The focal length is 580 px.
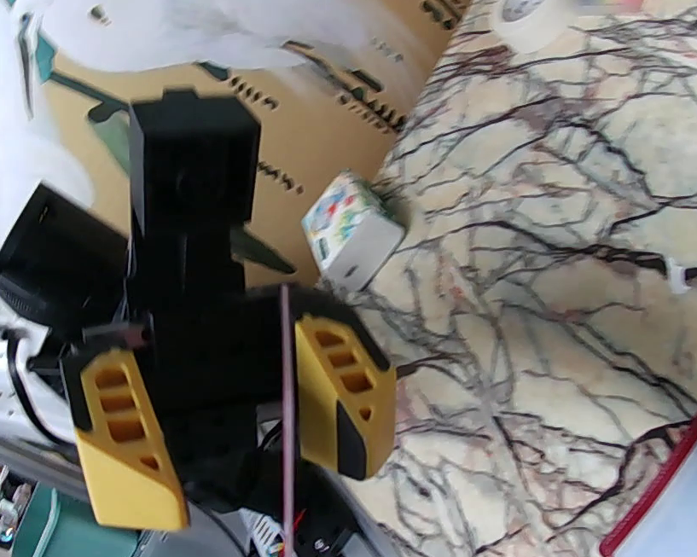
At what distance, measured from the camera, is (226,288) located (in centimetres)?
24.1

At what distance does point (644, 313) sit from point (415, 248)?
0.30 metres

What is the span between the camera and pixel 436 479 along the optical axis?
41.2cm

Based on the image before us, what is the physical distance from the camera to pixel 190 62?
2.326ft

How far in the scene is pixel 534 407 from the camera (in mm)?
374

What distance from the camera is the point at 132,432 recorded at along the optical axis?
0.528 feet

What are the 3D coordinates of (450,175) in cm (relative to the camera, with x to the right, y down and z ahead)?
(11.1, -11.2, 61.0)

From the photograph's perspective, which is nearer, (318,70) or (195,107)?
(195,107)

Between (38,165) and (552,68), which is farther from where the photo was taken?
(38,165)

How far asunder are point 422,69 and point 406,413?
0.57 metres

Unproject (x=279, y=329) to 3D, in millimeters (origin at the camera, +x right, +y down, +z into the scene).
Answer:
(-28, 21, 233)

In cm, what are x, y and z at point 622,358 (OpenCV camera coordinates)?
(17.6, 4.9, 33.1)

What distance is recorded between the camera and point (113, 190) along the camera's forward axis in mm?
701

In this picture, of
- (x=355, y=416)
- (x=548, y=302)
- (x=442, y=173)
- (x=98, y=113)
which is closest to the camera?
(x=355, y=416)

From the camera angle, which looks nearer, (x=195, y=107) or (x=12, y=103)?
(x=195, y=107)

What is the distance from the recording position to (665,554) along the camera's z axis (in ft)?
0.76

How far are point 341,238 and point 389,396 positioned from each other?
1.452ft

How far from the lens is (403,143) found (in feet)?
2.43

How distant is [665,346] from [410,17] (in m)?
0.68

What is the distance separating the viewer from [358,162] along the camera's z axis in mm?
828

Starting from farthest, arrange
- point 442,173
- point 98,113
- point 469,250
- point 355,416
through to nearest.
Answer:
point 98,113 > point 442,173 > point 469,250 > point 355,416

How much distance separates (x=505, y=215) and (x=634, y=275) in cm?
16.6

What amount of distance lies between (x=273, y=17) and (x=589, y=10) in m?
0.43
